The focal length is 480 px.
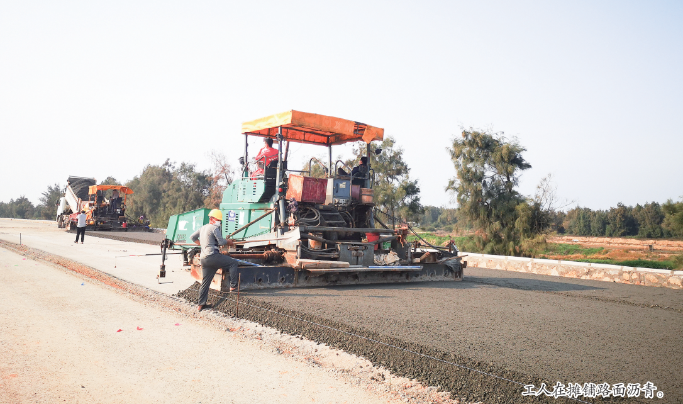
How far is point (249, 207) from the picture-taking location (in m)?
9.62

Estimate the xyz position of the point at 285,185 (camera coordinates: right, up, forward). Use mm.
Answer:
(-1076, 310, 9219)

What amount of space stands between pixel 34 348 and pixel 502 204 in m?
18.3

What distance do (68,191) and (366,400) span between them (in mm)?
35260

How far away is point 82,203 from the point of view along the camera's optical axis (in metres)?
30.3

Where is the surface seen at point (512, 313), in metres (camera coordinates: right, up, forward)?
(2.26, -1.47, 6.30)

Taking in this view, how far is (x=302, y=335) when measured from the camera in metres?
5.24

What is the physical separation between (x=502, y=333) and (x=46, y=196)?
7706cm

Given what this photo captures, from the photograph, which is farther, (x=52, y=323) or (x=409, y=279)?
(x=409, y=279)

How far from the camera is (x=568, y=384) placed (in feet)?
11.8

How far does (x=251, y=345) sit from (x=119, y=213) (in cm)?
2798

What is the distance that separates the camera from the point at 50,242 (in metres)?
19.2

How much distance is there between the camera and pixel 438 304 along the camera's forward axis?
6852mm

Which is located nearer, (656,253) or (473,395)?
(473,395)

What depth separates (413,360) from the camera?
4.20 metres

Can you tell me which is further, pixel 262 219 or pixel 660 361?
pixel 262 219

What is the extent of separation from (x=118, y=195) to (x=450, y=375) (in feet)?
98.7

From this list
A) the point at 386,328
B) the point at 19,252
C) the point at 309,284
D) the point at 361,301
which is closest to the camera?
the point at 386,328

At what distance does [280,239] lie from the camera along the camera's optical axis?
843 cm

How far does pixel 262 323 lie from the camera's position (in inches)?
229

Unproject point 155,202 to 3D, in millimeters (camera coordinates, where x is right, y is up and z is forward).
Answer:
(-17816, -90, 45719)

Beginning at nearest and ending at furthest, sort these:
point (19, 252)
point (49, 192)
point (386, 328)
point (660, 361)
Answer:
1. point (660, 361)
2. point (386, 328)
3. point (19, 252)
4. point (49, 192)

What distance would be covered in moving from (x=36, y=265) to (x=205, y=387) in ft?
33.5
